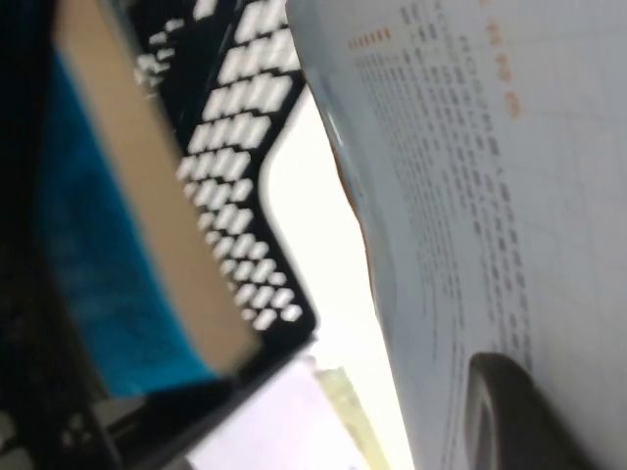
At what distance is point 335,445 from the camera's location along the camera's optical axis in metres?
0.433

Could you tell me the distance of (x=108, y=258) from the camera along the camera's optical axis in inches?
9.30

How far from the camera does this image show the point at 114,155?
0.209 meters

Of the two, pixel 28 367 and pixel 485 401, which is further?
pixel 28 367

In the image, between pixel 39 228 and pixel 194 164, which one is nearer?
pixel 39 228

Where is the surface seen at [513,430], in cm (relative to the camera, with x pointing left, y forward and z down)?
(-2.8, 8.1, 2.6)

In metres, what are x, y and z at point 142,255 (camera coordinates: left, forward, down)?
(0.060, 0.212, 0.004)

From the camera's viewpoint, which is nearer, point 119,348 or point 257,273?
point 119,348

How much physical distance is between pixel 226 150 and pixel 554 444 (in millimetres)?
343

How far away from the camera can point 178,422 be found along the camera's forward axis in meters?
0.354

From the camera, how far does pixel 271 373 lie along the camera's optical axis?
398mm

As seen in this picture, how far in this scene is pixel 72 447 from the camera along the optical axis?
31.9 cm

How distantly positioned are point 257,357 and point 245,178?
12.5 cm

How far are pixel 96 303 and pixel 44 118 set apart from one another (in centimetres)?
8.0

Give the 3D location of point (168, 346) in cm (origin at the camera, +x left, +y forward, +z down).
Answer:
(5.2, 21.9, 3.8)

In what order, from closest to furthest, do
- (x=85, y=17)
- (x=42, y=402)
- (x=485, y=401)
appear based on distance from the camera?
(x=485, y=401), (x=85, y=17), (x=42, y=402)

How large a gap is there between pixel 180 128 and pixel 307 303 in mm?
149

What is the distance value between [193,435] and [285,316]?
11.1 centimetres

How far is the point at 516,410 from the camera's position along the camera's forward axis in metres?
0.087

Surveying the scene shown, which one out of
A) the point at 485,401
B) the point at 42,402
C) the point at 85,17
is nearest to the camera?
the point at 485,401

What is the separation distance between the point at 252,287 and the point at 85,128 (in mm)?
227

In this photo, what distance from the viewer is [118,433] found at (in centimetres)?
34.8

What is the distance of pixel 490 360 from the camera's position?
105 millimetres
